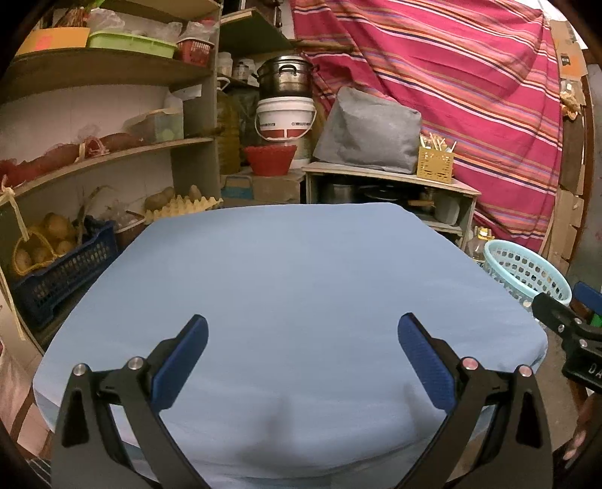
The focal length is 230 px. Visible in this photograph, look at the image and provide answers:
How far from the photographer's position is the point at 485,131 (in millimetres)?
863

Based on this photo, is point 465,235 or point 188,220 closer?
point 188,220

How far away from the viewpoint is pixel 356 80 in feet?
3.155

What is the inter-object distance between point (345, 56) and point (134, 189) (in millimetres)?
1235

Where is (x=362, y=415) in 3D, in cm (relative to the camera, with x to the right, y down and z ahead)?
(5.1, 13.8, 14.9)

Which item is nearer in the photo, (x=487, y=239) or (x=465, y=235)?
(x=465, y=235)

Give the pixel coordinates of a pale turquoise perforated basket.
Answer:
[527, 271]

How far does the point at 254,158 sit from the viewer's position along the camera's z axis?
0.887 metres

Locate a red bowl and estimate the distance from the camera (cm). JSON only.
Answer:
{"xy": [269, 158], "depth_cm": 87.6}

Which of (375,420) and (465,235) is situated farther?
(465,235)

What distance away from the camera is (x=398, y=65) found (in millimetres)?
847

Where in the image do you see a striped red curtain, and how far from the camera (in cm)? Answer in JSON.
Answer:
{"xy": [470, 94], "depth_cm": 81.0}

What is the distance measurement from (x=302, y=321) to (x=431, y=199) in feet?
3.248

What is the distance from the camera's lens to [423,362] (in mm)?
79

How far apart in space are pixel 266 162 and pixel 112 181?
0.622 m

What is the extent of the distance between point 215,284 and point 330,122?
965 millimetres

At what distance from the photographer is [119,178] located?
2.086ft

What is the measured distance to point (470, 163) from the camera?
96.6 cm

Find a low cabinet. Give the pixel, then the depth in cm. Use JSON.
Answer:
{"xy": [388, 188], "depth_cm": 98.7}

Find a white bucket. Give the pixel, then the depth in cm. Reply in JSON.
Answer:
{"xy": [286, 117], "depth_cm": 97.6}

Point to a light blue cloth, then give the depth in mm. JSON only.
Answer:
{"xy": [286, 271], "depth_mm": 348}

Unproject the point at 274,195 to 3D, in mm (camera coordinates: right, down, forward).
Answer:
(-103, -200, 867)

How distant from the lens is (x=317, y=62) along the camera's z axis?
3.333 feet
